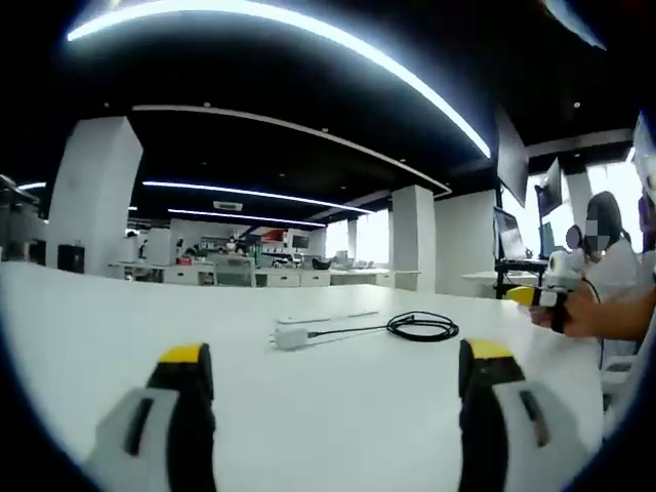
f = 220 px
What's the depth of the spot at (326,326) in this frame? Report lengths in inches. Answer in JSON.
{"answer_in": 18.3}
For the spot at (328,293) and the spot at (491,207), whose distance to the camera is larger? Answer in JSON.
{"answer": "spot at (491,207)"}
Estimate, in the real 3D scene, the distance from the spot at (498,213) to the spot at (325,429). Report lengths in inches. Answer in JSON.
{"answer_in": 40.6}
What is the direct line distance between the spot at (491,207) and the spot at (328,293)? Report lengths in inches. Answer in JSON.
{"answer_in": 207.0}
